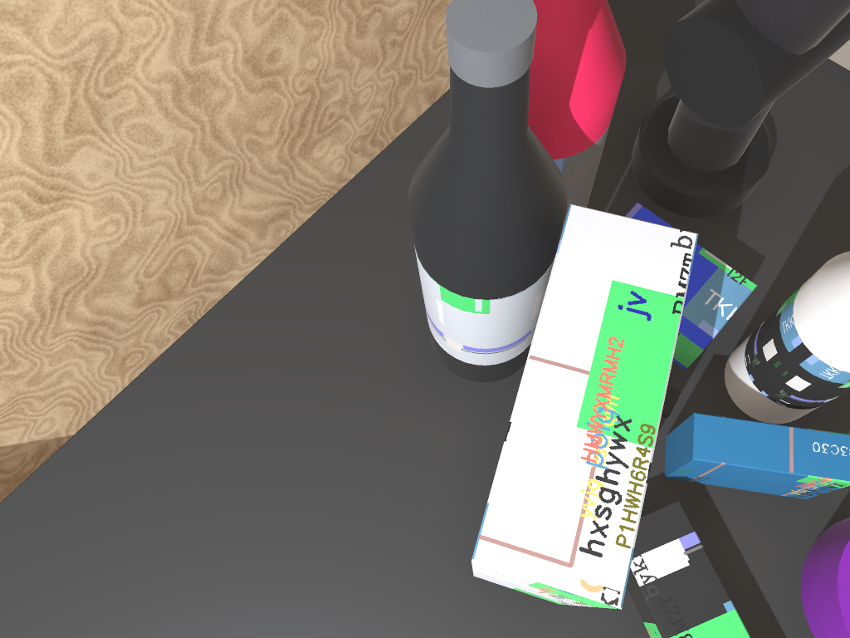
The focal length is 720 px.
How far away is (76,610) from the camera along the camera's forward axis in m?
0.467

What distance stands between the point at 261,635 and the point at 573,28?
39.3cm

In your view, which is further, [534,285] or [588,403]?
[534,285]

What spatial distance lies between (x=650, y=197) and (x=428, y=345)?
0.659 feet

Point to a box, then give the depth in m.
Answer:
(588,413), 0.279 m

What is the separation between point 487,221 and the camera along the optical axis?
0.310 m

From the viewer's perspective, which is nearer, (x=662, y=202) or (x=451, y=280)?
(x=451, y=280)

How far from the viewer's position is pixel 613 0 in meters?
0.617

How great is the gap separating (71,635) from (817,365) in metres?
0.476

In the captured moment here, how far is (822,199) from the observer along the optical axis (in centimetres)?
53.6

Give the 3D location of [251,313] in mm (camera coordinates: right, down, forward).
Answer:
(-128, -4, 534)

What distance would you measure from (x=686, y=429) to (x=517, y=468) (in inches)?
7.83

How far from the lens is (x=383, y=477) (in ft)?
1.589

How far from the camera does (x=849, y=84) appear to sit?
22.47 inches

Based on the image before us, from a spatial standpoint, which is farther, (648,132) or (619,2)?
(619,2)

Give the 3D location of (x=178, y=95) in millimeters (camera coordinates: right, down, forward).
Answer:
(-196, -177, 573)

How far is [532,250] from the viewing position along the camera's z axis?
328 mm

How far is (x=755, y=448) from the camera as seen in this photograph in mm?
408
